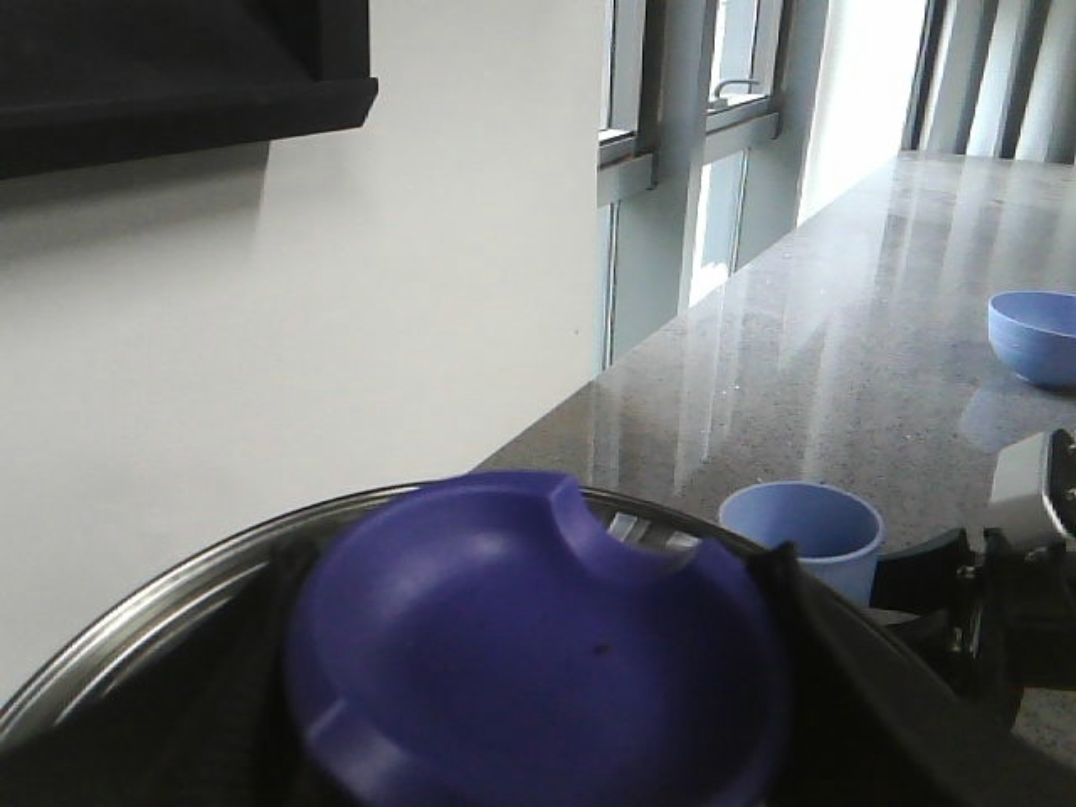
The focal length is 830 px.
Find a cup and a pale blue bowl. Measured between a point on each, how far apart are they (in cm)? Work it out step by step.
Cup: pixel (799, 530), depth ≈ 49.0 cm
Pale blue bowl: pixel (1036, 333), depth ≈ 80.8 cm
Offset in the image plane ≈ 35.1 cm
Depth offset = 80.8 - 49.0 = 31.8 cm
Straight-line distance = sqrt(offset in the image plane^2 + depth offset^2) = sqrt(35.1^2 + 31.8^2) = 47.4 cm
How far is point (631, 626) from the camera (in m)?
0.095
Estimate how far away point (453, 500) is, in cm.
10.4
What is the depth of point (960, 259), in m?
1.269
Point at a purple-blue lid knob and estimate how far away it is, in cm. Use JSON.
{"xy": [523, 638], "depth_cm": 9.5}
